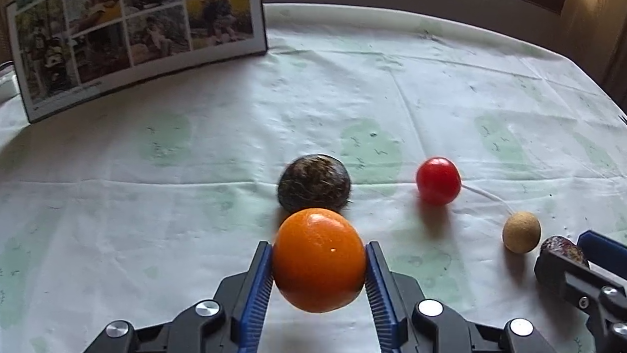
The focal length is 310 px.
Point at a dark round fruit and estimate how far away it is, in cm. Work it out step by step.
Pixel: (314, 183)
Edges: (277, 186), (351, 181)
Apparent size = √((351 − 277)² + (186 − 181)²) = 74 px
True size ≈ 4.1 cm
Depth = focal length × true size ÷ apparent size = 310 × 4.1 ÷ 74 = 17.2 cm
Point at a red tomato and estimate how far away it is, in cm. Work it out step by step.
Pixel: (438, 180)
Edges: (433, 156), (444, 207)
Apparent size = √((444 − 433)² + (207 − 156)²) = 52 px
True size ≈ 3.1 cm
Depth = focal length × true size ÷ apparent size = 310 × 3.1 ÷ 52 = 18.5 cm
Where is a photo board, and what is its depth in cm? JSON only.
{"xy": [139, 21], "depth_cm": 24.5}
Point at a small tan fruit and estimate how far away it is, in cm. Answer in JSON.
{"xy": [521, 231], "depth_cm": 14.7}
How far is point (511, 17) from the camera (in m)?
0.622
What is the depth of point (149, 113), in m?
0.236
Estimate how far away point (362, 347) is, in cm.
12.2
